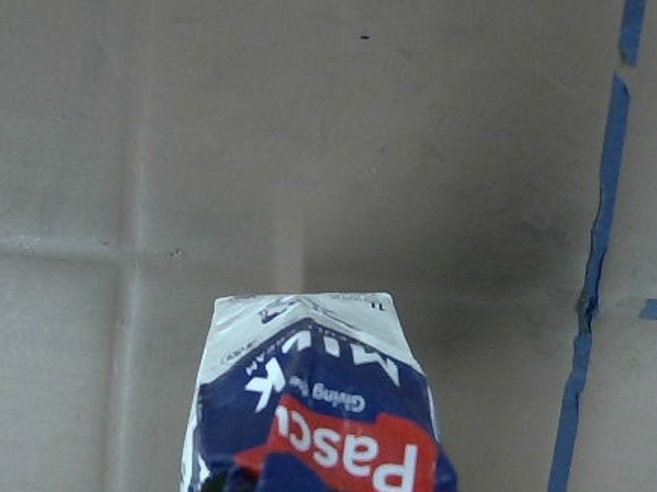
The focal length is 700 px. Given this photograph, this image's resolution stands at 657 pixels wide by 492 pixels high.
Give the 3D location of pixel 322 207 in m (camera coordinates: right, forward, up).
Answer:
(-0.003, 0.357, 0.019)

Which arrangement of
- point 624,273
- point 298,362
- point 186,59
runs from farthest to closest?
point 624,273
point 186,59
point 298,362

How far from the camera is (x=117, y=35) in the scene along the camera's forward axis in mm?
342

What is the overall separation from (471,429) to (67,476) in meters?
0.218

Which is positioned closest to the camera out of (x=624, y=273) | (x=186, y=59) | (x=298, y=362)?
(x=298, y=362)

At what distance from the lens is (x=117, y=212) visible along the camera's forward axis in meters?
0.351

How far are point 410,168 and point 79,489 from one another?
0.245m

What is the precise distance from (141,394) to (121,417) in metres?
0.017

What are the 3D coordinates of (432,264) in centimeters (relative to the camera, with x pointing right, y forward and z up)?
(5.3, 36.4, -1.0)

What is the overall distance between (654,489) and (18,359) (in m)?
0.345

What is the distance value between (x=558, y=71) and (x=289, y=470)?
0.925 feet

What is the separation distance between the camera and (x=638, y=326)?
14.69 inches

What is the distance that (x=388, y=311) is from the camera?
233 millimetres

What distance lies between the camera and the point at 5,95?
1.121 feet

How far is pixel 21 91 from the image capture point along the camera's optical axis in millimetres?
342

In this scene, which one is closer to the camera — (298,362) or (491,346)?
(298,362)

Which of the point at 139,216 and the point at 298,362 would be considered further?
the point at 139,216

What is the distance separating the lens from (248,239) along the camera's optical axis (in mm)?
357

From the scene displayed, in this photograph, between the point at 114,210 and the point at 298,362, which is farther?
the point at 114,210

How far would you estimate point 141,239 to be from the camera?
1.160ft

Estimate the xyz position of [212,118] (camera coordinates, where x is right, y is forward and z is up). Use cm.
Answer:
(-5.8, 34.9, 6.4)

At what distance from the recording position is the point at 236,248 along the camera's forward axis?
357 mm

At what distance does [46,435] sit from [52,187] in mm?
133
